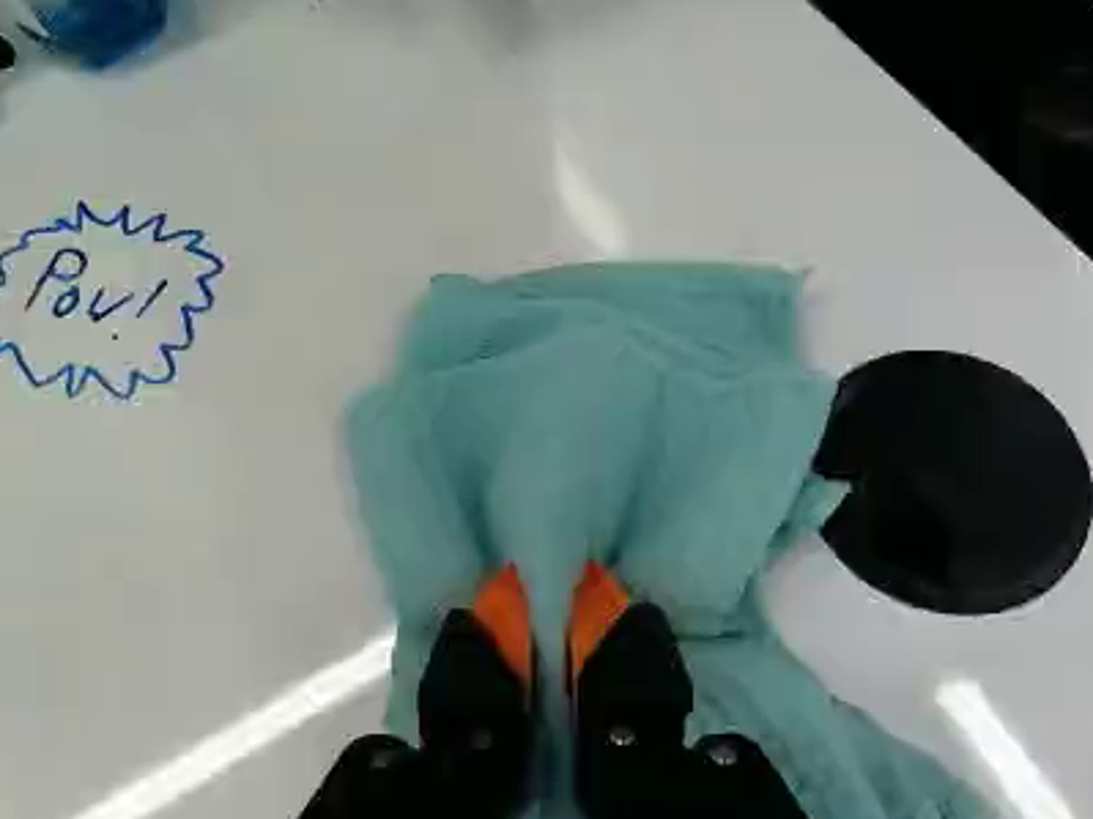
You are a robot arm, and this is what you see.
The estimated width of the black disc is 0.077 meters.
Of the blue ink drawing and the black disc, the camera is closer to the black disc.
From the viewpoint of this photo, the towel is 0.205 meters away.
